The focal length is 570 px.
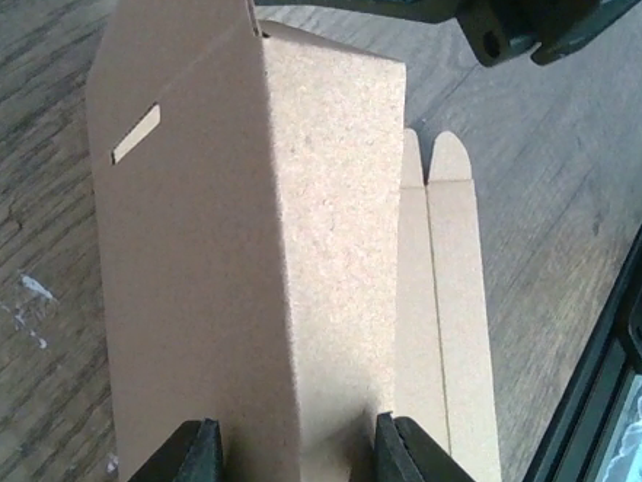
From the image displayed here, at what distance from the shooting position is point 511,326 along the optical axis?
33.4cm

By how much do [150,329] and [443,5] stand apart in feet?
0.39

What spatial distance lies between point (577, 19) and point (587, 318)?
291 millimetres

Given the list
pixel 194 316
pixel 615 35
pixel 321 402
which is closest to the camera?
pixel 321 402

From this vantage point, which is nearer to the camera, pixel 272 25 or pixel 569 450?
pixel 272 25

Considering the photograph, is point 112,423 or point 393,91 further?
point 112,423

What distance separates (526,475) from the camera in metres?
0.33

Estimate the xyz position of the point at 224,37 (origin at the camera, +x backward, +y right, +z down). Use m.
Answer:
(-0.087, -0.015, -0.031)

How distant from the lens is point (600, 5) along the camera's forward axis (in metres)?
0.14

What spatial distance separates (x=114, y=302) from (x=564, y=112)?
331 millimetres

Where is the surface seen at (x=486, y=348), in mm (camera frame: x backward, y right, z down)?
(-317, 91, 59)

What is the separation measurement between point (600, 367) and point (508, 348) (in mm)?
107

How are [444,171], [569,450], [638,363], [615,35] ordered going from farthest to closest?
[615,35]
[638,363]
[569,450]
[444,171]

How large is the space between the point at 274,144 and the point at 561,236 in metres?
0.34

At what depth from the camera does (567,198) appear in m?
0.38

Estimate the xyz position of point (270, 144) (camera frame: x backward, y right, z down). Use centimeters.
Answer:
(-7.9, -0.7, -1.3)

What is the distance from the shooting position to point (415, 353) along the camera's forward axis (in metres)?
0.28

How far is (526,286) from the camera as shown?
346 millimetres

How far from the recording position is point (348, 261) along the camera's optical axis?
87 mm

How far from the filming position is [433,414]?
0.29m

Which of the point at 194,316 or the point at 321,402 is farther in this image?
the point at 194,316

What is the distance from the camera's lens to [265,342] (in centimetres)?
8.5

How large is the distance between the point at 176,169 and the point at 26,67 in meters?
0.10
